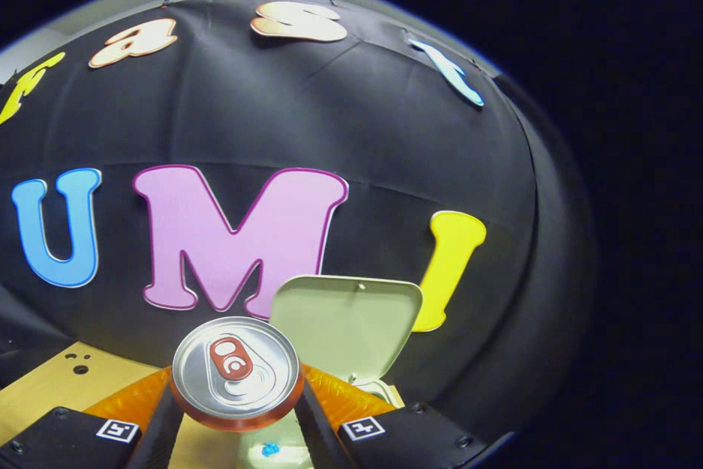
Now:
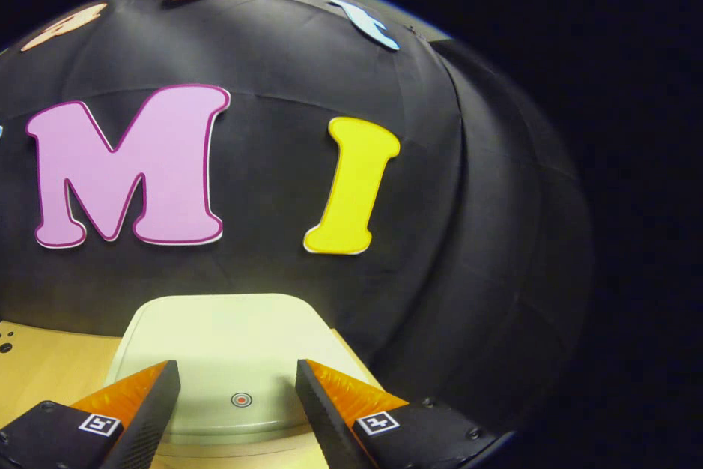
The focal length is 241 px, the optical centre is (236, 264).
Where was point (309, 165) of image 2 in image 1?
[408, 257]
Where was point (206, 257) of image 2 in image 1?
hidden
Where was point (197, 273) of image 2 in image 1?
hidden
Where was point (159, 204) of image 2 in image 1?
[273, 289]
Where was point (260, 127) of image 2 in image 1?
[372, 222]
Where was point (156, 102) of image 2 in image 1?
[276, 185]
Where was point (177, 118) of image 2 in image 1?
[296, 207]
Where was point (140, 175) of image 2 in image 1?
[258, 261]
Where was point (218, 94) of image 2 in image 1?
[337, 184]
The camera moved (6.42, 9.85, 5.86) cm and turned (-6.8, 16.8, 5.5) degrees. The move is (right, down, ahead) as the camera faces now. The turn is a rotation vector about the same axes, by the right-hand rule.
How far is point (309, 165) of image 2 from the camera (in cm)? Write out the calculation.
Match in image 1: (408, 257)
Lens distortion: too large to triangulate
Estimated depth ≈ 34.3 cm
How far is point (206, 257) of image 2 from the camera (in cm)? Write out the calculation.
Match in image 1: hidden, so can't triangulate
Estimated depth ≈ 41.2 cm
